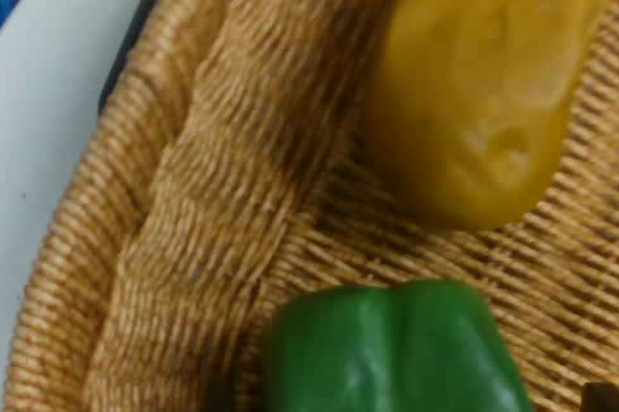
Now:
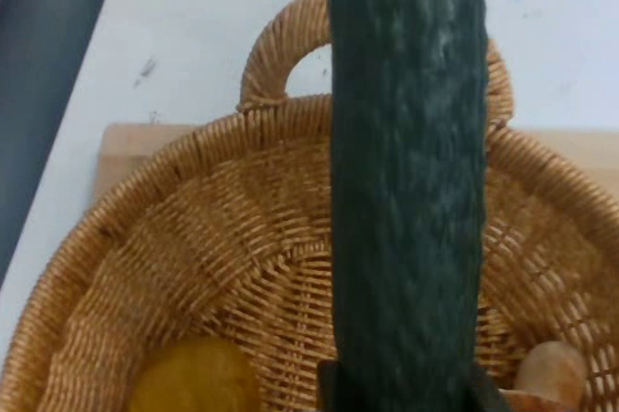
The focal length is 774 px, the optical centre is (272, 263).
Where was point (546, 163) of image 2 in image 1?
out of view
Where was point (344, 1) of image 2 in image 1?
out of view
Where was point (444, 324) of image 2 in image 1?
out of view
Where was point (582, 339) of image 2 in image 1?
out of view
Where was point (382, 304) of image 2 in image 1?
out of view
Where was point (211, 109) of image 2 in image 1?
out of view
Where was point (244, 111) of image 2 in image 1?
out of view
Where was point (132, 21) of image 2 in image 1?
out of view
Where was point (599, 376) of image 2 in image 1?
out of view
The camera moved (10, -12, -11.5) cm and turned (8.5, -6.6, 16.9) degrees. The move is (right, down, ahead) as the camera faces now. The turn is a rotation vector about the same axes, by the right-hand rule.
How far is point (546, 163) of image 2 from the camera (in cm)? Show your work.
In image 1: out of view, so can't triangulate
Estimated depth: about 30.4 cm
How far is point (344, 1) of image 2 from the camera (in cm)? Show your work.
In image 1: out of view, so can't triangulate
Estimated depth: about 14.5 cm
